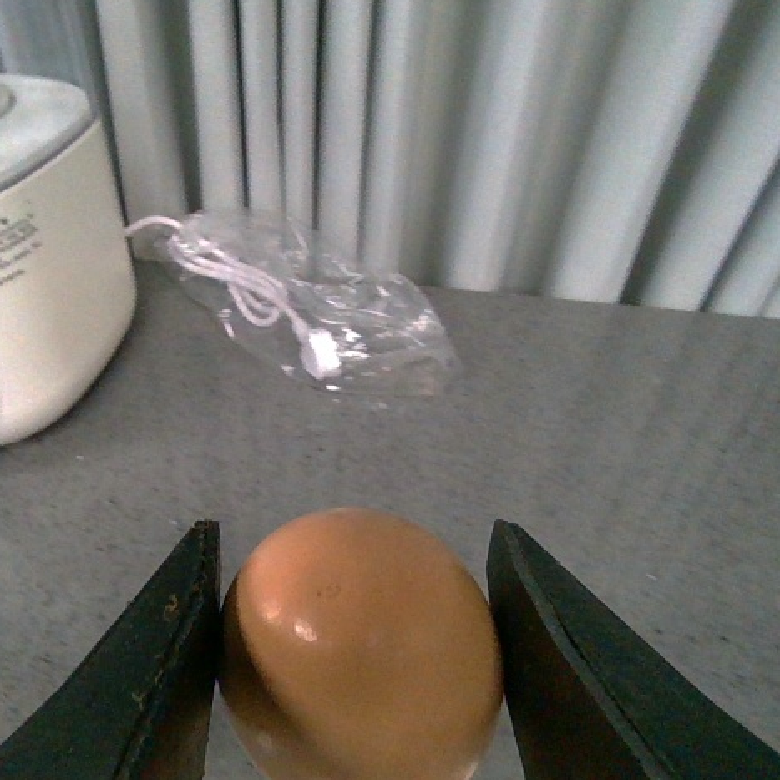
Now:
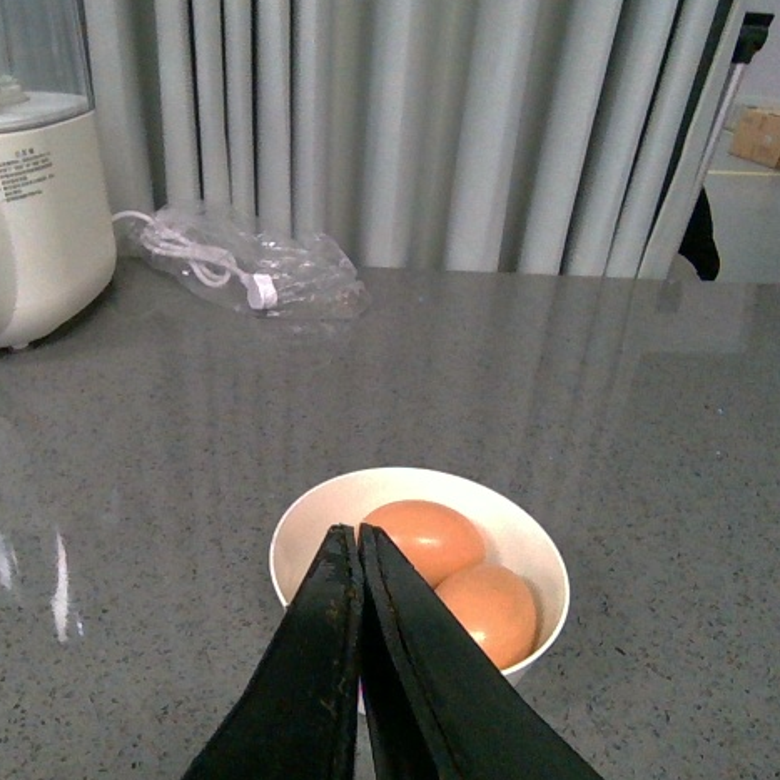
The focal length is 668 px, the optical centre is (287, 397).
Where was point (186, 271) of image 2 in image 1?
[224, 298]
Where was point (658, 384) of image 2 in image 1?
out of view
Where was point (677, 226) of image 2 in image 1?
out of view
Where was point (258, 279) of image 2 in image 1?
[315, 340]
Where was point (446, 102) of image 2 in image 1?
[583, 81]
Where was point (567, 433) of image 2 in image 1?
[736, 654]
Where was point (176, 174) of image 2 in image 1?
[213, 170]
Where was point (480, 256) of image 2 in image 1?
[601, 283]
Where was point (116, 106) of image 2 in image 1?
[133, 82]
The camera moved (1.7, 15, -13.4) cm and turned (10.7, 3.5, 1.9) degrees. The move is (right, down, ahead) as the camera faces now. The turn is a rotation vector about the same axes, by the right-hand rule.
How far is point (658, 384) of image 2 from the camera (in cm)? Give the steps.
In image 1: out of view, so can't triangulate
Estimated depth ≈ 49.1 cm
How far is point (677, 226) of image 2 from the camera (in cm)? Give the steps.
In image 1: out of view, so can't triangulate
Estimated depth ≈ 67.7 cm
